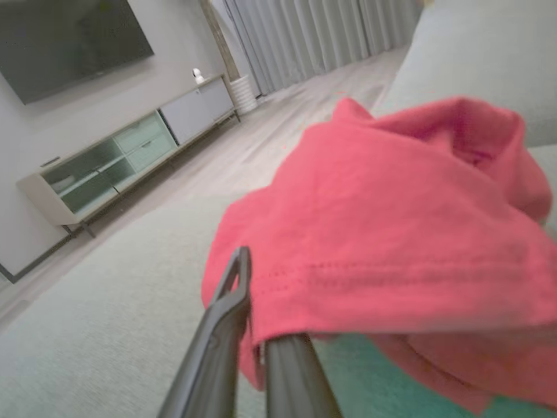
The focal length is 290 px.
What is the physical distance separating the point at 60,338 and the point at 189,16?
10.904ft

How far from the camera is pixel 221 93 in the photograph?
9.134 feet

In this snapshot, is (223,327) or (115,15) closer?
(223,327)

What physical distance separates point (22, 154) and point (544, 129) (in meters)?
2.332

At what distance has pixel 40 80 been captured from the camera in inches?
67.98

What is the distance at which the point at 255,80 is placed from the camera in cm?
384.2

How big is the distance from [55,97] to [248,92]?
6.136 ft

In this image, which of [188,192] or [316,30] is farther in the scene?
[316,30]

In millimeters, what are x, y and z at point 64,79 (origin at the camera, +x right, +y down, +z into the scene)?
(-1450, -887, 1843)

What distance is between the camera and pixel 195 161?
2.354 m

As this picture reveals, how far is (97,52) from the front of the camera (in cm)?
203.7

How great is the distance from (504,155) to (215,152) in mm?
2318

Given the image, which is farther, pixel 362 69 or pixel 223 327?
pixel 362 69

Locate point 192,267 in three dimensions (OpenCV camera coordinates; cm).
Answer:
(-8.6, 5.9, 27.8)

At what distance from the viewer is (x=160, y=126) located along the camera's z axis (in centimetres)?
218.3

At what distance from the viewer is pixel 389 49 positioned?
3.122m

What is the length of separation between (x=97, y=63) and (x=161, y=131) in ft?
2.126

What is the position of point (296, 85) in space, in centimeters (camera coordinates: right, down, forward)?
(20.8, -146.3, 356.6)

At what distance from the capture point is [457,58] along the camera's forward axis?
0.602m

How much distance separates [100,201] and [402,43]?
10.326 ft

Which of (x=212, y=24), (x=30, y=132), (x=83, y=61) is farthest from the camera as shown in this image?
(x=212, y=24)

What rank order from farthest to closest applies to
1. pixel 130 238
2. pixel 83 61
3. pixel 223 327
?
pixel 83 61 → pixel 130 238 → pixel 223 327

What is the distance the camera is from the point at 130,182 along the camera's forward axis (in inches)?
76.27
